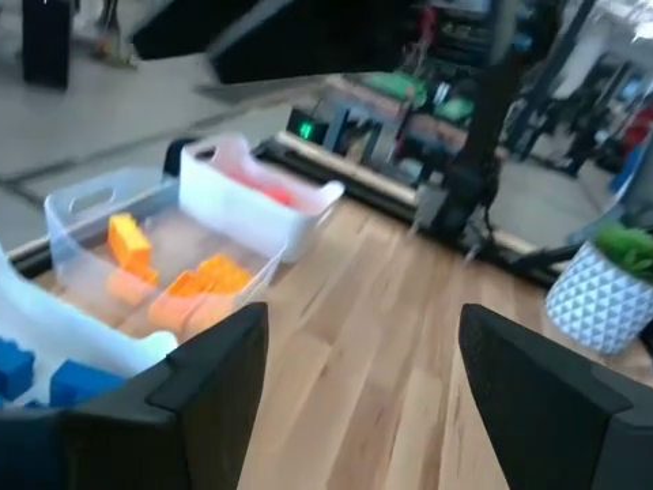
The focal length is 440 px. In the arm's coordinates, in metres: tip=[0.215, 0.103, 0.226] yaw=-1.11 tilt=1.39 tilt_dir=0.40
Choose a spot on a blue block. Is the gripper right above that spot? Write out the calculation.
Blue block: at (0, 361)
Spot straight below the gripper: below the image
Gap right in the image ≈ -0.171 m
Gap up in the image ≈ 0.119 m
Image right, in the arm's axes = (cos(yaw), sin(yaw)) = (cos(-1.11), sin(-1.11)) = (0.445, -0.896)
Image up, in the arm's axes = (-sin(yaw), cos(yaw)) = (0.896, 0.445)
Move = gap right × image right + gap up × image up = -0.171 × (0.445, -0.896) + 0.119 × (0.896, 0.445) = (0.031, 0.206) m
Goal = tip + move = (0.215, 0.103) + (0.031, 0.206) = (0.246, 0.309) m
Distance to move = √(0.031² + 0.206²) = 0.208 m
Lined up (within 0.02 m)? 0.208 ≥ 0.02, so no
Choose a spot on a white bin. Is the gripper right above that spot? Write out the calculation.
White bin: at (289, 223)
Spot straight below the gripper: below the image
Gap right in the image ≈ -0.006 m
Gap up in the image ≈ 0.376 m
Image right, in the arm's axes = (cos(yaw), sin(yaw)) = (cos(-1.11), sin(-1.11)) = (0.445, -0.896)
Image up, in the arm's axes = (-sin(yaw), cos(yaw)) = (0.896, 0.445)
Move = gap right × image right + gap up × image up = -0.006 × (0.445, -0.896) + 0.376 × (0.896, 0.445) = (0.334, 0.173) m
Goal = tip + move = (0.215, 0.103) + (0.334, 0.173) = (0.549, 0.276) m
Distance to move = √(0.334² + 0.173²) = 0.376 m
Lined up (within 0.02 m)? 0.376 ≥ 0.02, so no
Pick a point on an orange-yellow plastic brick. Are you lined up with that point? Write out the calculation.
Orange-yellow plastic brick: at (128, 240)
Spot straight below the gripper: below the image
Gap right in the image ≈ -0.157 m
Gap up in the image ≈ 0.295 m
Image right, in the arm's axes = (cos(yaw), sin(yaw)) = (cos(-1.11), sin(-1.11)) = (0.445, -0.896)
Image up, in the arm's axes = (-sin(yaw), cos(yaw)) = (0.896, 0.445)
Move = gap right × image right + gap up × image up = -0.157 × (0.445, -0.896) + 0.295 × (0.896, 0.445) = (0.194, 0.272) m
Goal = tip + move = (0.215, 0.103) + (0.194, 0.272) = (0.409, 0.375) m
Distance to move = √(0.194² + 0.272²) = 0.334 m
Lined up (within 0.02 m)? 0.334 ≥ 0.02, so no
